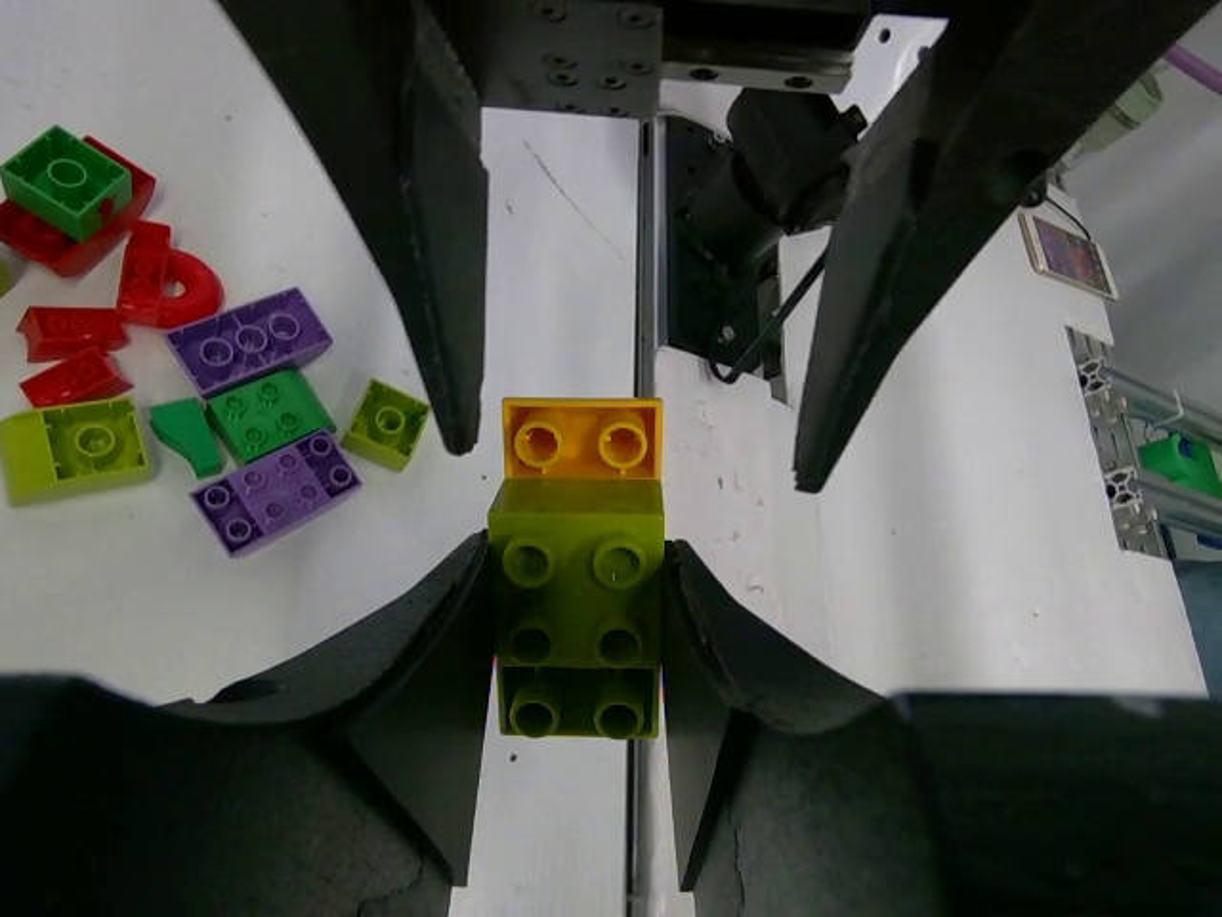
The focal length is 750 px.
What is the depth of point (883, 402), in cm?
58.6
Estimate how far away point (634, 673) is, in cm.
14.2
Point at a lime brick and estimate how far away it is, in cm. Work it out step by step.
Position in the image: (69, 449)
Edges: (66, 406), (81, 493)
Span in pixels = √((81 - 66)² + (493 - 406)²) = 88 px
Actual span ≈ 3.4 cm
Depth = focal length · actual span / span in pixels = 750 · 3.4 / 88 = 29.0 cm
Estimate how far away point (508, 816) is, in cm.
33.9
